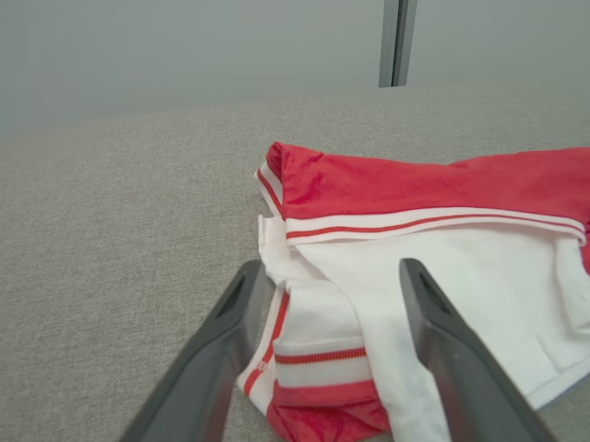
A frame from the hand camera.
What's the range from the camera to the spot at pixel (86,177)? 0.289 m.
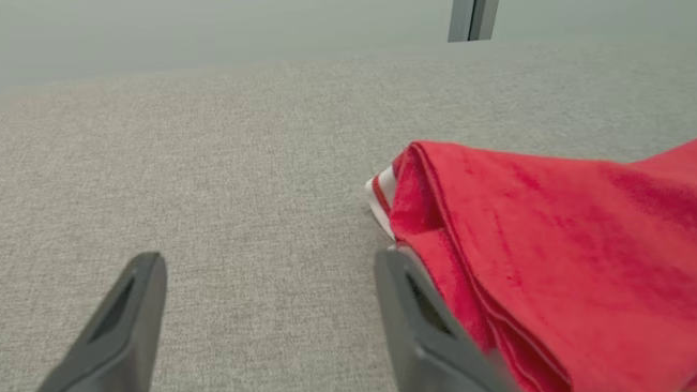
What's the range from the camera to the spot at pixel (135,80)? 0.405 m.
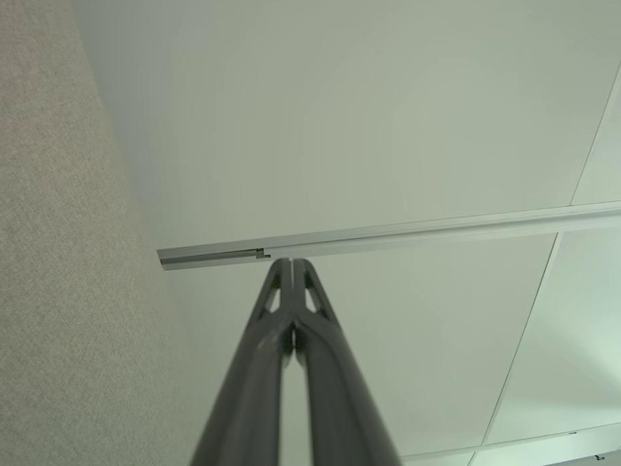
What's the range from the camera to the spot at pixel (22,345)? 0.180 m.
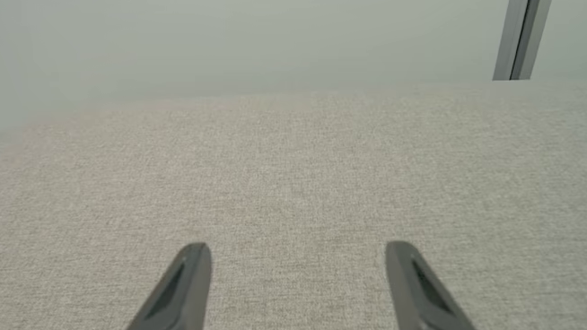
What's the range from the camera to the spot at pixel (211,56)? 0.715 m.
